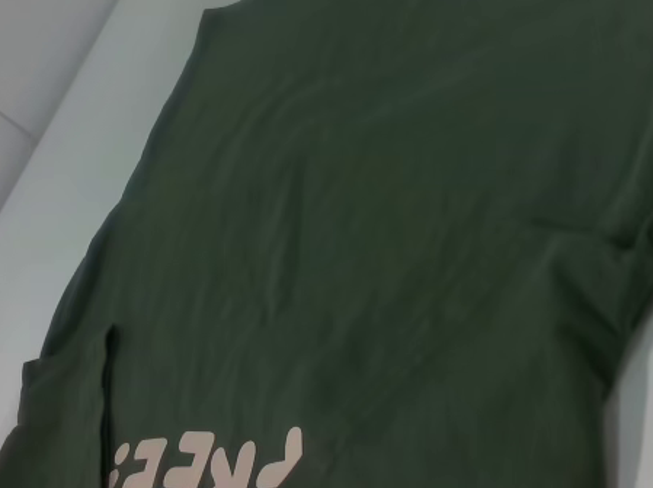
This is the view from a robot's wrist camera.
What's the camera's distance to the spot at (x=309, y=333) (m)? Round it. Its depth is about 0.46 m.
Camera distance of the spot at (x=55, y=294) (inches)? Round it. I'd say 30 in.
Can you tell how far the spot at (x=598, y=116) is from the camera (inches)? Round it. Depth: 16 in.
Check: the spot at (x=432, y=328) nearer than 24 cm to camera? Nope.
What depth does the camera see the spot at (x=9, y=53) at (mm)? Estimated at 1116 mm.
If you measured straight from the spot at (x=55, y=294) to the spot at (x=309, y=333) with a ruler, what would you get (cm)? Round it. roughly 38 cm
